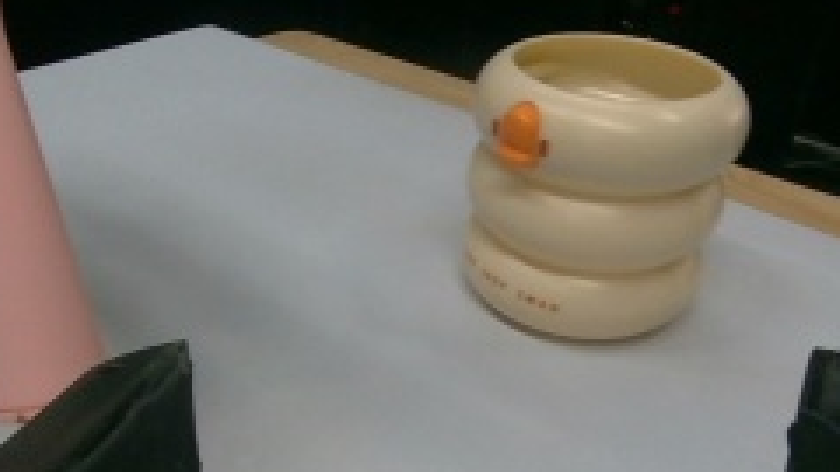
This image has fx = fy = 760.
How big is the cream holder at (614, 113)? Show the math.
Physical span ≈ 12.7 cm
Opposite edges: (592, 335), (618, 36)
Span in pixels = √((618 − 592)² + (335 − 36)²) = 300 px
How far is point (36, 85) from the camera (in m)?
0.524
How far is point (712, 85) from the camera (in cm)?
28.7
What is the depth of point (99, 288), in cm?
33.2
